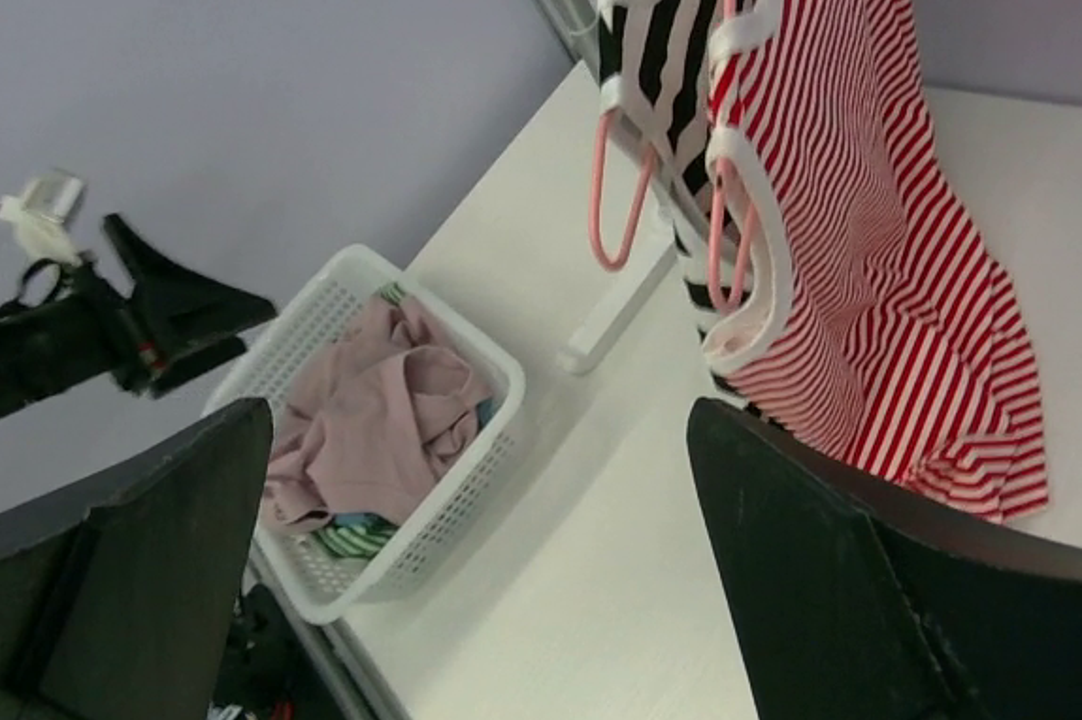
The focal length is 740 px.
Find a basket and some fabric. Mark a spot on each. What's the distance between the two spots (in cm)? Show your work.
Basket: at (321, 583), depth ≈ 61.9 cm
Fabric: at (379, 417), depth ≈ 63.3 cm
Gap in the image plane ≈ 14.6 cm
Depth gap = 63.3 − 61.9 = 1.4 cm
Straight-line distance = √(gap in the image plane² + depth gap²) = √(14.6² + 1.4²) = 14.7 cm
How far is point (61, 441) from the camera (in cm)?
79.6
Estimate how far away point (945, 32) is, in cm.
60.0
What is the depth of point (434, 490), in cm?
57.2
